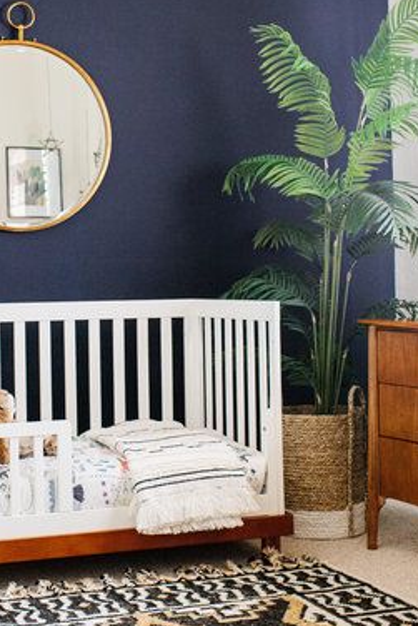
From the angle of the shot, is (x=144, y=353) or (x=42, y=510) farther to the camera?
(x=144, y=353)

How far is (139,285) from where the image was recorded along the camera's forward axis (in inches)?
168

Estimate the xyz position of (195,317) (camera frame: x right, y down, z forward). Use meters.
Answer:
(-0.05, 0.01, 3.98)

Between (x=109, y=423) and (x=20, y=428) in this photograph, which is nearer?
(x=20, y=428)

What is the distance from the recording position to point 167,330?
3.98 metres

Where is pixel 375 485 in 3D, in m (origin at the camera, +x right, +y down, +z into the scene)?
(0.51, 0.53, 3.49)

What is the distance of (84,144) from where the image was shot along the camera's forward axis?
162 inches

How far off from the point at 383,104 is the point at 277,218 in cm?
70

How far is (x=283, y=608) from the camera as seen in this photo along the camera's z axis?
2.84 meters

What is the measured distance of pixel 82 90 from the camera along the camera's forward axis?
13.5ft

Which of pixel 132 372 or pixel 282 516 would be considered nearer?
pixel 282 516

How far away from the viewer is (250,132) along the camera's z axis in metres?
4.42

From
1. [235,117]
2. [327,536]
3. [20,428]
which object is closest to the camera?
[20,428]

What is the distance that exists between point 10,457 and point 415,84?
191cm

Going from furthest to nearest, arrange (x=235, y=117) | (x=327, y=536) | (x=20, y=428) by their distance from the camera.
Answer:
(x=235, y=117) > (x=327, y=536) > (x=20, y=428)

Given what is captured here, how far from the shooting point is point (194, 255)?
14.3 feet

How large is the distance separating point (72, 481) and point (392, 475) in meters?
0.99

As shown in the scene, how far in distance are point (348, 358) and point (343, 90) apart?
110 cm

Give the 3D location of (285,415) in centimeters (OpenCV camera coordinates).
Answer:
(26, 35, 382)

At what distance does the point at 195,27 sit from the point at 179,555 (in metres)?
2.07

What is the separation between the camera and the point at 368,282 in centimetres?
463

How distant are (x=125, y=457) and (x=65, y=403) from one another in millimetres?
764

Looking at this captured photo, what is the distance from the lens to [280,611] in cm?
281
